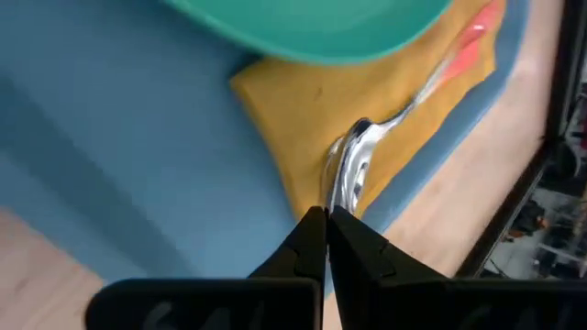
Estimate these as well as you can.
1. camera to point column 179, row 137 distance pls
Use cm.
12.1 centimeters
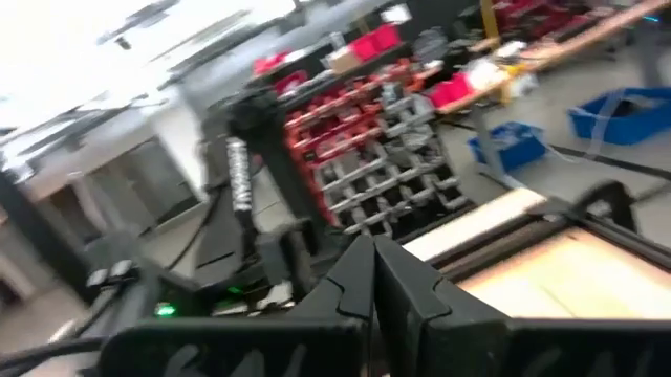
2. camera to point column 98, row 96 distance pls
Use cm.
420.3 centimeters
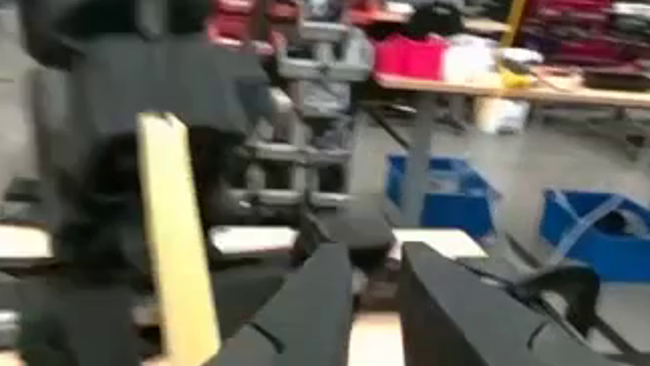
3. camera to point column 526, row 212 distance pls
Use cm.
312.0 centimeters
